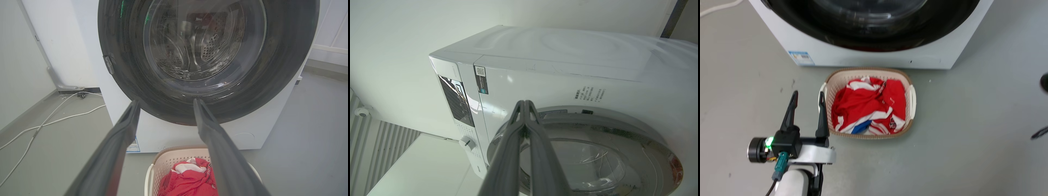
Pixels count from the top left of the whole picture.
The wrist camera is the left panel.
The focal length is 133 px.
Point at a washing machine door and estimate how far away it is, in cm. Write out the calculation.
Pixel: (285, 68)
Opposite edges: (105, 63), (302, 63)
Apparent span = 302 − 105 = 197 px
True span ≈ 48.2 cm
Distance = focal length × true span ÷ apparent span = 133 × 48.2 ÷ 197 = 32.5 cm
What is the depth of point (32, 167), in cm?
56.8
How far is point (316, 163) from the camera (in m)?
0.525
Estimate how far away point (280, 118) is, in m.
0.758
